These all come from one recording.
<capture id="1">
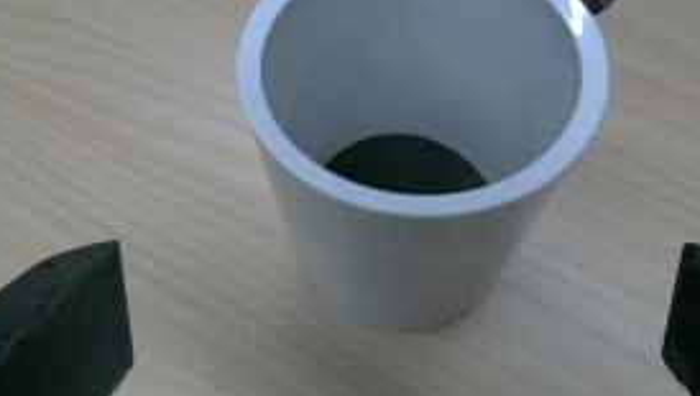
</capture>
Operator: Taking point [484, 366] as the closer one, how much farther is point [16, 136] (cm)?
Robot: 5.4 centimetres
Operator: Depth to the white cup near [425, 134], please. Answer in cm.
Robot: 21.0 centimetres
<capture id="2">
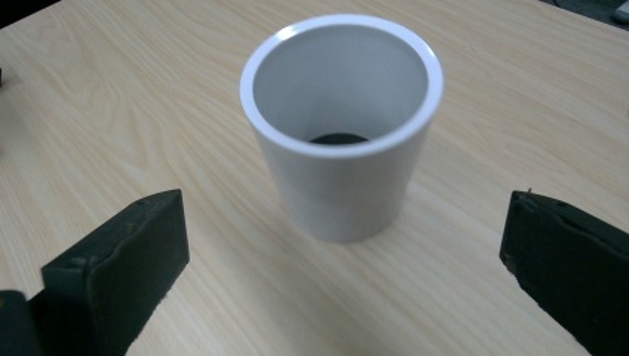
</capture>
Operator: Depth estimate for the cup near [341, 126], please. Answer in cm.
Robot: 20.7 centimetres
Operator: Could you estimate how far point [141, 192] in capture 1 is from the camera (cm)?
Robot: 22.8 centimetres
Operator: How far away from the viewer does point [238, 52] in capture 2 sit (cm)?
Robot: 30.4 centimetres
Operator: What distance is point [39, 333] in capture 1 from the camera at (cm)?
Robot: 6.3 centimetres
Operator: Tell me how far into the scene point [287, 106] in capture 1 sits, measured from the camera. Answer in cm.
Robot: 16.2 centimetres
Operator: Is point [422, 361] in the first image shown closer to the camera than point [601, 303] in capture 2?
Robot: No
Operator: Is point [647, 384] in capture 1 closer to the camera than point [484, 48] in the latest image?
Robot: Yes
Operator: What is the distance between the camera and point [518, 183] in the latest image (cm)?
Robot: 21.0 centimetres
